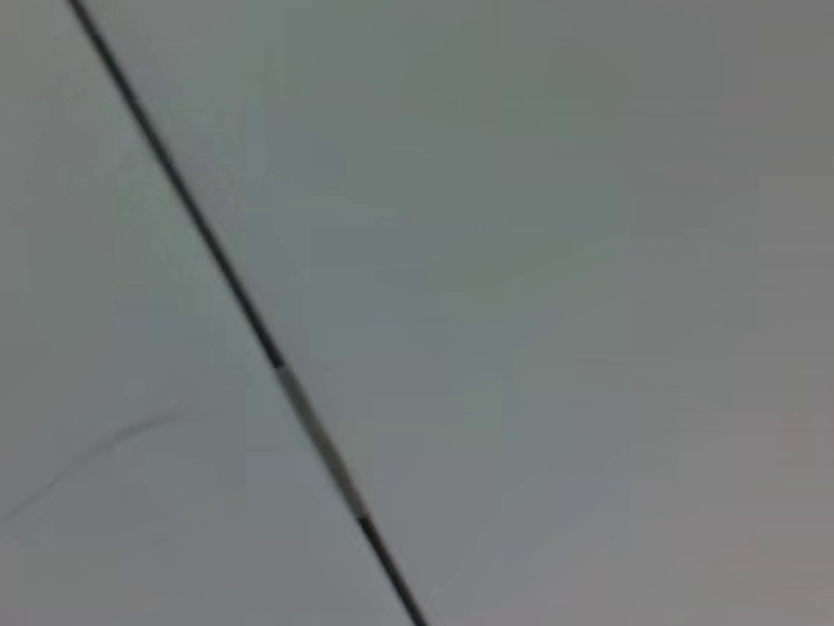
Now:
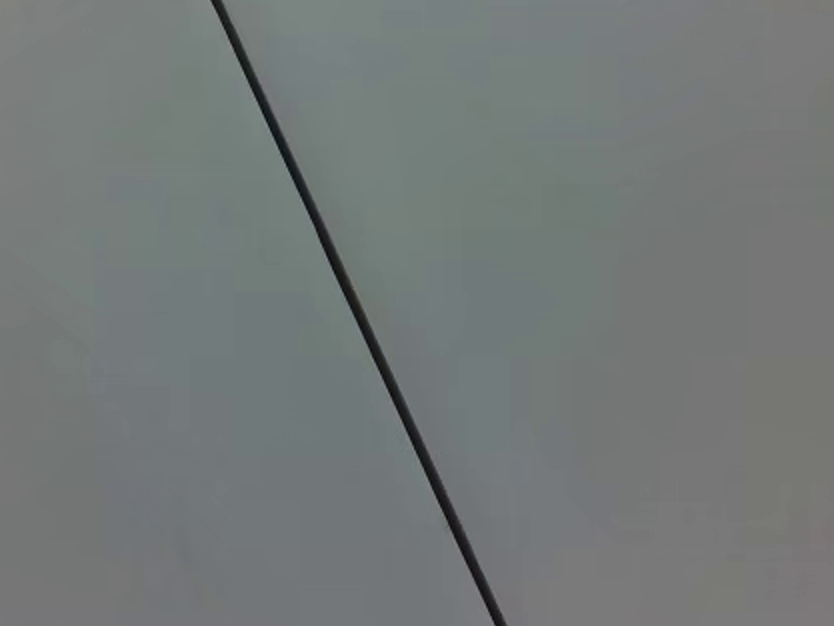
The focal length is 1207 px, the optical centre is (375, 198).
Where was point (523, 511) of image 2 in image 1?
[236, 132]
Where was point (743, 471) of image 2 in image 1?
[469, 76]
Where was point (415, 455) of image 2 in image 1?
[111, 78]
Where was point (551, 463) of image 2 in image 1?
[266, 79]
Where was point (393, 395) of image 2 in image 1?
[81, 12]
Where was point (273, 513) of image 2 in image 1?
out of view
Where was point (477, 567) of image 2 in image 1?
[188, 195]
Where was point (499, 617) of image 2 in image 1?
[215, 246]
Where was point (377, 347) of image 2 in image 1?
out of view
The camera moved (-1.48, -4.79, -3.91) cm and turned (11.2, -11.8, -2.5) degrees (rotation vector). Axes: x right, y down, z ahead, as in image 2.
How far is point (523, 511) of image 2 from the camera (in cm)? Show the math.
In image 1: (236, 132)
Lens distortion: small
With the camera's turn undone = (236, 132) rotated by (-11.2, 11.8, 2.5) degrees = (484, 369)
Disparity in y = 369 - 511 = -142 px
Pixels from centre = 369 - 198 = 171 px
Depth = (focal length * move down - pixels from centre * move ahead) / disparity = (1207 * (-4.79) - 171 * (-3.91)) / (-142) = (-5781.53 - (-668.61)) / (-142) = -5112.92 / (-142) = 36.0 cm
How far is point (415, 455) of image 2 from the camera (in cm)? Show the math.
In image 1: (111, 78)
Lens distortion: small
With the camera's turn undone = (111, 78) rotated by (-11.2, 11.8, 2.5) degrees = (365, 310)
Disparity in y = 310 - 455 = -145 px
Pixels from centre = 310 - 198 = 112 px
Depth = (focal length * move down - pixels from centre * move ahead) / disparity = (1207 * (-4.79) - 112 * (-3.91)) / (-145) = (-5781.53 - (-437.92)) / (-145) = -5343.61 / (-145) = 36.9 cm
